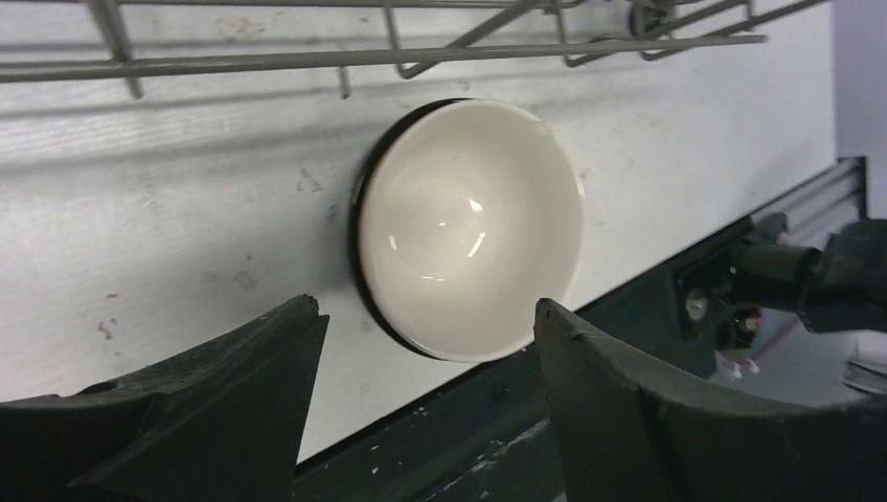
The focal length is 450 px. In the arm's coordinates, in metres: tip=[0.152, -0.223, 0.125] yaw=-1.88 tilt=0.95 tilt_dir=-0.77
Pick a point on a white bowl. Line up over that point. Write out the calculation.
White bowl: pixel (470, 225)
Spot straight below the gripper: (323, 274)
Gap right in the picture ≈ 0.081 m
Gap up in the picture ≈ 0.027 m
Picture right, in the arm's axes = (cos(yaw), sin(yaw)) = (cos(-1.88), sin(-1.88)) = (-0.304, -0.953)
Picture up, in the arm's axes = (-sin(yaw), cos(yaw)) = (0.953, -0.304)
Move = gap right · picture right + gap up · picture up = 0.081 · (-0.304, -0.953) + 0.027 · (0.953, -0.304) = (0.001, -0.085) m
Target = tip + move = (0.152, -0.223) + (0.001, -0.085) = (0.153, -0.308) m
Distance to move = √(0.001² + (-0.085)²) = 0.085 m
Lined up already (within 0.02 m)? 0.085 ≥ 0.02, so no
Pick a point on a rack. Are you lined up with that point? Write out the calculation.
Rack: pixel (654, 20)
Spot straight below the gripper: (323, 274)
Gap right in the picture ≈ 0.259 m
Gap up in the picture ≈ 0.188 m
Picture right, in the arm's axes = (cos(yaw), sin(yaw)) = (cos(-1.88), sin(-1.88)) = (-0.304, -0.953)
Picture up, in the arm's axes = (-sin(yaw), cos(yaw)) = (0.953, -0.304)
Move = gap right · picture right + gap up · picture up = 0.259 · (-0.304, -0.953) + 0.188 · (0.953, -0.304) = (0.100, -0.304) m
Target = tip + move = (0.152, -0.223) + (0.100, -0.304) = (0.252, -0.527) m
Distance to move = √(0.100² + (-0.304)²) = 0.320 m
Lined up (within 0.02 m)? 0.320 ≥ 0.02, so no
